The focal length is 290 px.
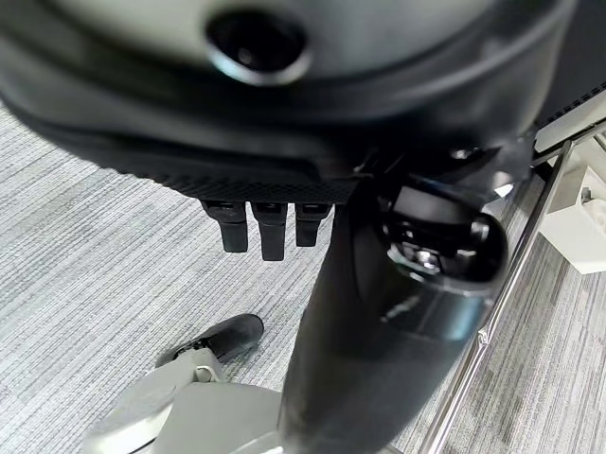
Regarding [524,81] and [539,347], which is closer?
[524,81]

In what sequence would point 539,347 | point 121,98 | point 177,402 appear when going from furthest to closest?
point 539,347
point 177,402
point 121,98

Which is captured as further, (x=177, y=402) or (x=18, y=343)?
(x=18, y=343)

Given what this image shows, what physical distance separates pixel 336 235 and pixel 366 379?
0.042 meters

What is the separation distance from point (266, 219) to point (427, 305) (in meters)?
0.095

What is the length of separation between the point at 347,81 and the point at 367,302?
51 mm

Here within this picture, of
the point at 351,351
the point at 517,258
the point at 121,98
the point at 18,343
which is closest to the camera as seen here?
the point at 121,98

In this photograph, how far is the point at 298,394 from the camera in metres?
0.103

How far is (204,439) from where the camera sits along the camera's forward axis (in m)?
0.152

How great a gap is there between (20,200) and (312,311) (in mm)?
715

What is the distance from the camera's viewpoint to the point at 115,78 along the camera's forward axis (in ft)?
0.160

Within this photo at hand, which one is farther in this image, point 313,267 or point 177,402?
point 313,267

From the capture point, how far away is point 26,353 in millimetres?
490

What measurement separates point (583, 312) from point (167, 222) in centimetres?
118.5

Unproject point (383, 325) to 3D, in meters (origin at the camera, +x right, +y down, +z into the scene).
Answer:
(0.017, 0.022, 0.073)

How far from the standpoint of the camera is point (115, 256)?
559 millimetres

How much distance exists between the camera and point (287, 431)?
121mm

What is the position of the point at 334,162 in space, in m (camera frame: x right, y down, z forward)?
(0.004, -0.017, 0.066)

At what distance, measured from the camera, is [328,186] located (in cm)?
8.1

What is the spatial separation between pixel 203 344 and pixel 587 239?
3.638 feet

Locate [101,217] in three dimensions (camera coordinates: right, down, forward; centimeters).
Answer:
(-42.3, -4.1, 56.6)

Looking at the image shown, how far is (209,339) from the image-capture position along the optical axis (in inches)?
19.03

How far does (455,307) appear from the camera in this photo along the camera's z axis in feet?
0.216
